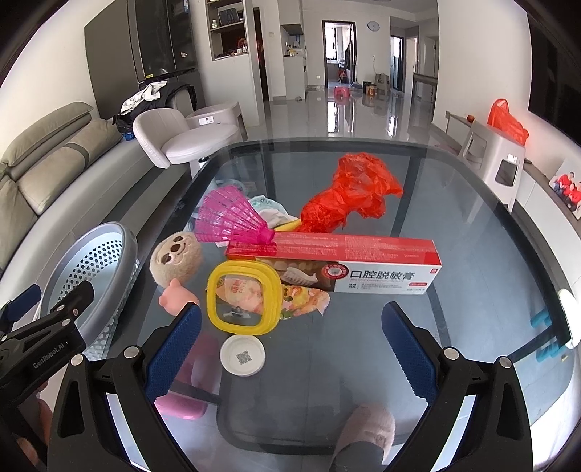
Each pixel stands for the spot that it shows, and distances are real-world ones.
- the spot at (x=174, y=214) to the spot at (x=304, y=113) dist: 115.4 in.
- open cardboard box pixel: Not in this picture.
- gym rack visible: No.
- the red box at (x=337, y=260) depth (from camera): 7.5 in.
